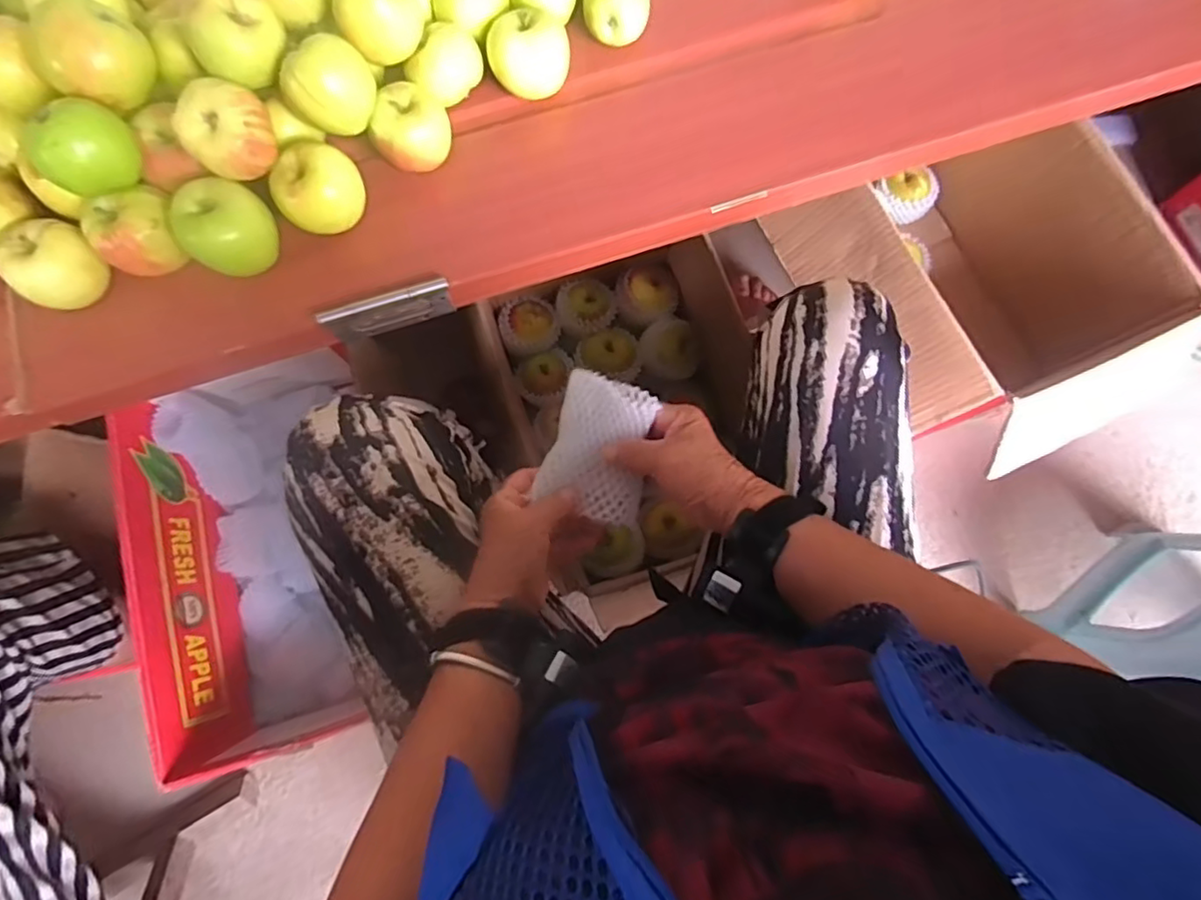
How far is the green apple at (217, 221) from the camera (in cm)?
45.9
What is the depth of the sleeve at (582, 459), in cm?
45.2
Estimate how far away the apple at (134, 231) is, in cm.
45.9
